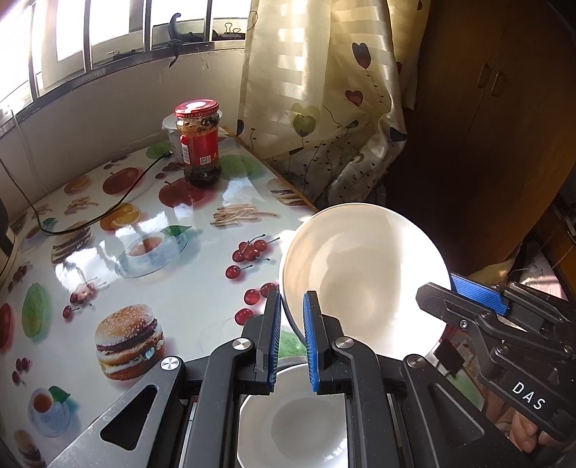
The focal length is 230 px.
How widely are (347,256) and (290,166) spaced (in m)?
0.410

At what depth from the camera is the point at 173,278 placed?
25.0 cm

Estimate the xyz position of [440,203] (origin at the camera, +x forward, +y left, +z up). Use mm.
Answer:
(759, -592, 120)

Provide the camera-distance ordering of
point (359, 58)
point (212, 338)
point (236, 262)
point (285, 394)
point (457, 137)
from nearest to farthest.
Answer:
point (285, 394) → point (212, 338) → point (236, 262) → point (359, 58) → point (457, 137)

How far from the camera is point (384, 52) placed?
0.994ft

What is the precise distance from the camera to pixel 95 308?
20.1 centimetres

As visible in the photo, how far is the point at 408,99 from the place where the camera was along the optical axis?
673mm

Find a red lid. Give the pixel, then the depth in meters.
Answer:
(198, 108), 0.270 meters

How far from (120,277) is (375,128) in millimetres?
600

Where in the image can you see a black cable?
[113, 208]

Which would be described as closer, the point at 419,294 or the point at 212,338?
the point at 419,294

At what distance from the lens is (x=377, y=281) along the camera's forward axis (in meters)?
0.160

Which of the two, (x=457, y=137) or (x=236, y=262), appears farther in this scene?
(x=457, y=137)

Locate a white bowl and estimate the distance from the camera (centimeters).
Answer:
(367, 277), 16.1 centimeters

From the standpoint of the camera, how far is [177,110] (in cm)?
26.6

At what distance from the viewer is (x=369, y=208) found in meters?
0.152

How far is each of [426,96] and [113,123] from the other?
37.99 inches

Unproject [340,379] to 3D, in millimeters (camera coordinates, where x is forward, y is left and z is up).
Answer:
(63, -17, -47)

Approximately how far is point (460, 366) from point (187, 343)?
0.331 metres

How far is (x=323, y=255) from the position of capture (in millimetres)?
155

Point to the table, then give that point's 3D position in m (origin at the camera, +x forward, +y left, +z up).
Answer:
(200, 273), at (0.260, 0.104, -0.047)
